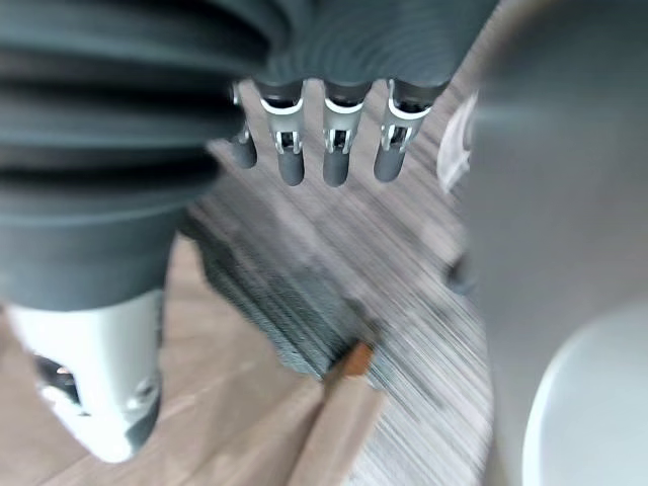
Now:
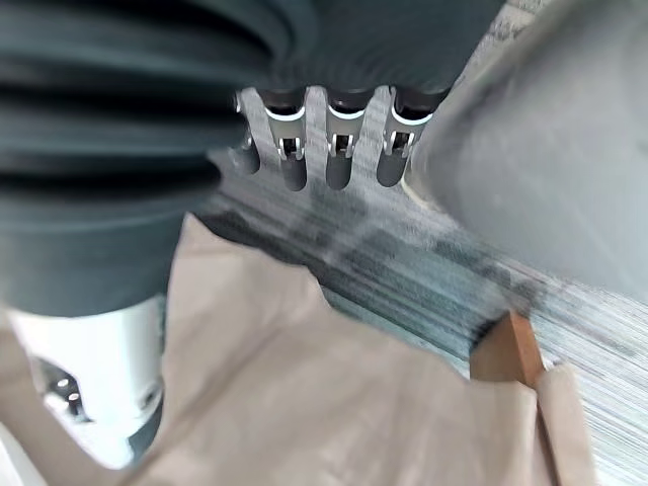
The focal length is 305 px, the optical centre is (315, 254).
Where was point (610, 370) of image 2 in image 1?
[424, 417]
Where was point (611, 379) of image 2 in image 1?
[425, 426]
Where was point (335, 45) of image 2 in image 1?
on the gripper
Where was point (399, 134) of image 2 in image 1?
on the gripper
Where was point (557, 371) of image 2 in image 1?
[360, 385]
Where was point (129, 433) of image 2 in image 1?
on the gripper
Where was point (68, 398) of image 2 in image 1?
on the gripper
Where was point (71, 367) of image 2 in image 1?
on the gripper
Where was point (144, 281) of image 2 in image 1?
on the gripper
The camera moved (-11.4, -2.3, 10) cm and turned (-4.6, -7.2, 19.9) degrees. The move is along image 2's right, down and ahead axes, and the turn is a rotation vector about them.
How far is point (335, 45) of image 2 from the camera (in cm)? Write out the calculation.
Match in image 1: it moves with the camera, so can't triangulate
Depth by eye ≈ 6.2 cm
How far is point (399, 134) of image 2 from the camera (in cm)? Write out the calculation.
Match in image 1: it moves with the camera, so can't triangulate
Depth by eye ≈ 12.8 cm
